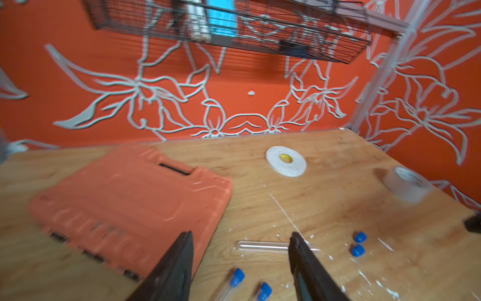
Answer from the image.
Prompt: How big is the sideways gap from the hand to the orange case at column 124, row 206, and which way in cm?
Response: Left: 18.6 cm.

Prompt: How big is the sideways gap from the hand to the blue stopper at column 238, row 277, and which way in cm?
Response: Left: 0.8 cm.

Prompt: I need the approach-axis distance from the fingertips to the blue stopper at column 238, row 277. Measure in cm.
Response: 7.9 cm.

Prompt: how far ahead along the gripper direction is the orange case
Measure in cm.
Response: 13.2 cm.

